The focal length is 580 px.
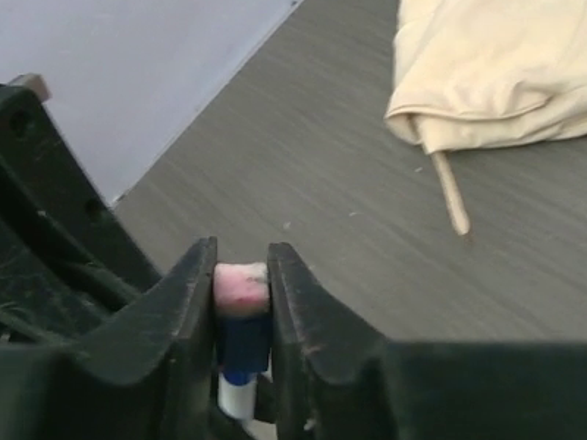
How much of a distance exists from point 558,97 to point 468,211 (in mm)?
117

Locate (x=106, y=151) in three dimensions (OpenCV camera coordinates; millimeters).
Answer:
(-247, -90, 740)

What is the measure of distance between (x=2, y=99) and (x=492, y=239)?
1.374 feet

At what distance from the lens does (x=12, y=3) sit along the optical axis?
570 mm

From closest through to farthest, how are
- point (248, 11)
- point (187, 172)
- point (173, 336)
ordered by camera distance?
1. point (173, 336)
2. point (187, 172)
3. point (248, 11)

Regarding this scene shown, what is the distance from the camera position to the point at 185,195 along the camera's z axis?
663mm

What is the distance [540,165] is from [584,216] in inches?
2.27

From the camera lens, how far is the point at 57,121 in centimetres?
67.4

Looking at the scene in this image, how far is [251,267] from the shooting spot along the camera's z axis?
0.122 m

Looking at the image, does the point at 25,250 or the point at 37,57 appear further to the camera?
the point at 37,57

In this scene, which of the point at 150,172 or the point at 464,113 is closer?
the point at 464,113

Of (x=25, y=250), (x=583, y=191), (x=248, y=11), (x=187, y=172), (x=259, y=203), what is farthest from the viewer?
(x=248, y=11)

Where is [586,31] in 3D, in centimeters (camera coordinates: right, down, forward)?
(24.2, -15.7, 48.4)

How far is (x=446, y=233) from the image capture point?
0.507 m

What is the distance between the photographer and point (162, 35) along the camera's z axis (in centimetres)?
70.3

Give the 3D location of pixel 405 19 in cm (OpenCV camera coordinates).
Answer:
(11.8, -21.1, 60.4)

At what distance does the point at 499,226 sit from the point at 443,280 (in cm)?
6.4

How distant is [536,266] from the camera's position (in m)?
0.464

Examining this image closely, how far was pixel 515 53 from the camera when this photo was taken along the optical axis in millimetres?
505

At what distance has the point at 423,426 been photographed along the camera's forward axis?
3.3 cm

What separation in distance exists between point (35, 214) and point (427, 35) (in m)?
0.475

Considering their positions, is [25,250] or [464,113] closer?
[25,250]

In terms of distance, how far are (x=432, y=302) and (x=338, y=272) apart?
0.295 ft
